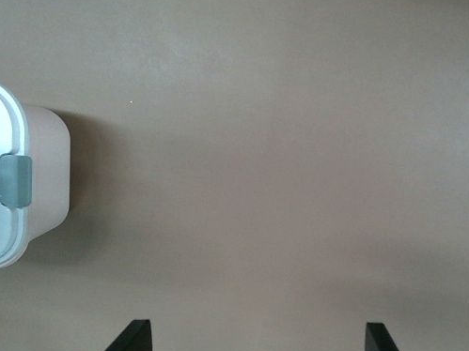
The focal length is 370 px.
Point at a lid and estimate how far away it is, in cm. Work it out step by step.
Pixel: (7, 162)
Edges: (7, 91), (7, 264)
Span in pixels = 264 - 91 = 173 px
Real span ≈ 21.9 cm
Distance from the camera = focal length · real span / span in pixels = 370 · 21.9 / 173 = 46.8 cm
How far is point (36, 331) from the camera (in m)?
0.648
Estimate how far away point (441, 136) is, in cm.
56.9
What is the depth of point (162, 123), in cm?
57.7
